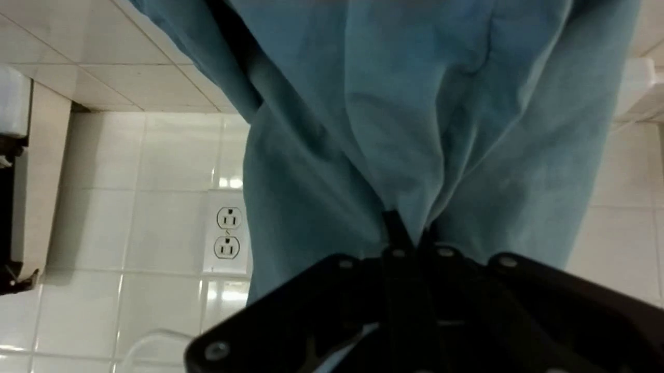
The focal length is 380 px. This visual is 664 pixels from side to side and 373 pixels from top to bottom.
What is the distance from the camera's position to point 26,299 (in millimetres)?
511

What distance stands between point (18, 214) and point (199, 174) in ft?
0.682

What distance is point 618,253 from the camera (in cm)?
46.6

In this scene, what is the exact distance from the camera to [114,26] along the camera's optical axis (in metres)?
0.341

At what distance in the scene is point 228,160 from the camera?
0.520m

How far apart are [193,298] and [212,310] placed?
3.0cm

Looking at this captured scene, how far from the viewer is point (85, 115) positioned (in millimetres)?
551

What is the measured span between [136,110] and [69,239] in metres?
0.198

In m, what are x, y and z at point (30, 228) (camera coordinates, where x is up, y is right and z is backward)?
(-0.048, -0.369, -0.462)

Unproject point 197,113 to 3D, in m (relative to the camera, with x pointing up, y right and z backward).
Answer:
(0.107, -0.193, -0.536)

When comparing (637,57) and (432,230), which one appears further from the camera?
(637,57)

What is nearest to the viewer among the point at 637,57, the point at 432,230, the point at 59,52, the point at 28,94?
the point at 432,230

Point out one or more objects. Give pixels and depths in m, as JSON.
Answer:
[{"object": "tiled wall", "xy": [171, 160], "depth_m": 0.527}]

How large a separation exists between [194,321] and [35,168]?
271mm

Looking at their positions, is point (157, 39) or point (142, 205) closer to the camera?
point (157, 39)

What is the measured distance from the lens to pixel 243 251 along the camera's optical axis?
49.5 cm

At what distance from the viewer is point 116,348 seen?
0.492m

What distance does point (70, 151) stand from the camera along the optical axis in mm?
541
